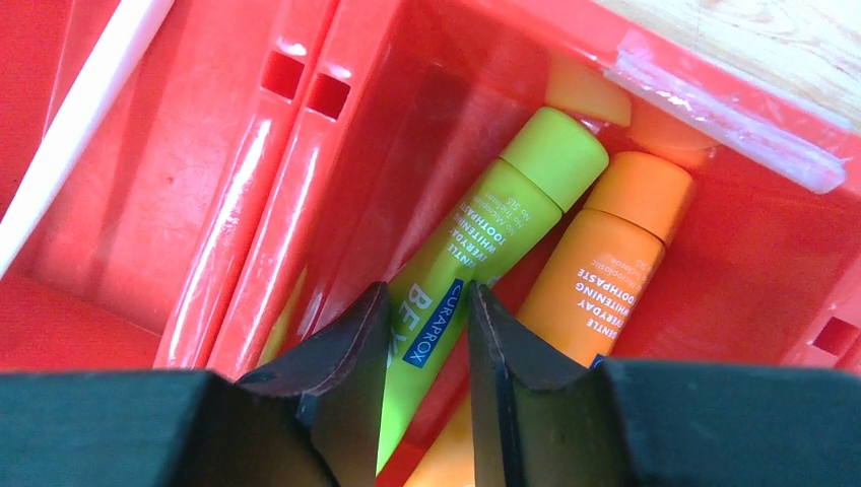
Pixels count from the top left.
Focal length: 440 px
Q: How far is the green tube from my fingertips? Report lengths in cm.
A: 6.1 cm.
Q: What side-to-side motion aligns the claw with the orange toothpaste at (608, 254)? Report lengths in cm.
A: 6.0 cm to the right.
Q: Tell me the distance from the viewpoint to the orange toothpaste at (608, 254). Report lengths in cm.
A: 12.9 cm.
